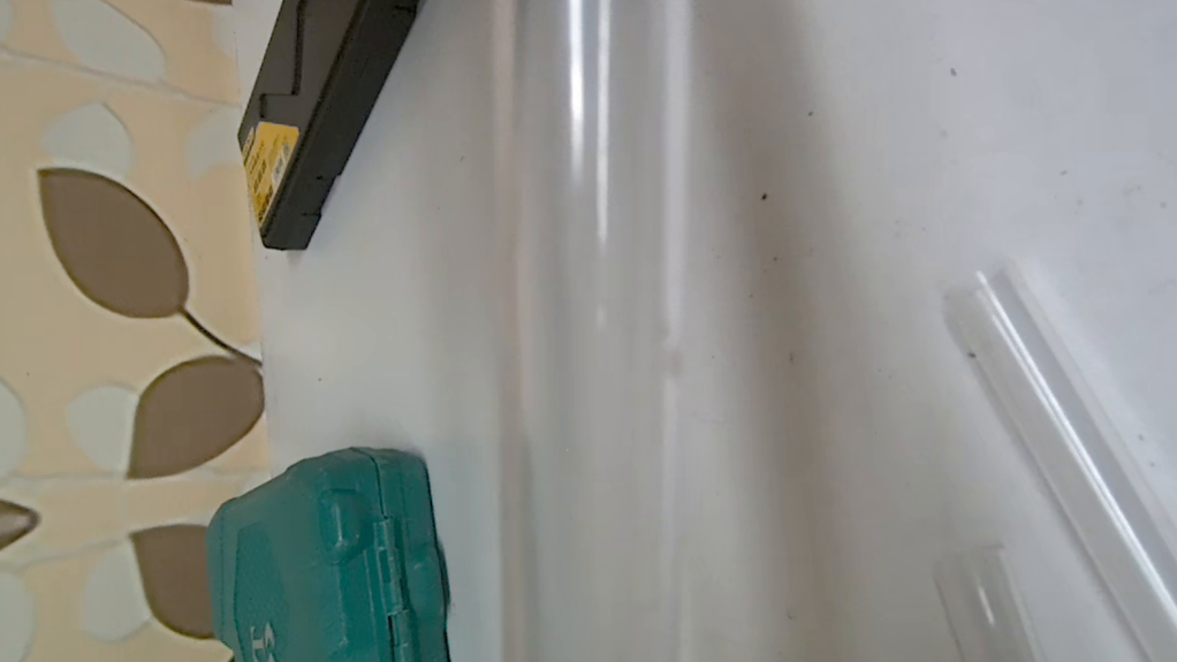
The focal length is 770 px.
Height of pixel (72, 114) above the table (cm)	9.9
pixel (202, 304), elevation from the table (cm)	2.7
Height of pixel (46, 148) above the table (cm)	11.4
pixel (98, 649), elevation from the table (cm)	9.7
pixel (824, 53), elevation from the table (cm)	0.0
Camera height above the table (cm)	17.3
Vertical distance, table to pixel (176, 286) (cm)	4.2
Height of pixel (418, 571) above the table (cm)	1.7
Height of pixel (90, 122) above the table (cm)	8.9
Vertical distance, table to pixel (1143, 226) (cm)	0.0
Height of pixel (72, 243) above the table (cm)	10.2
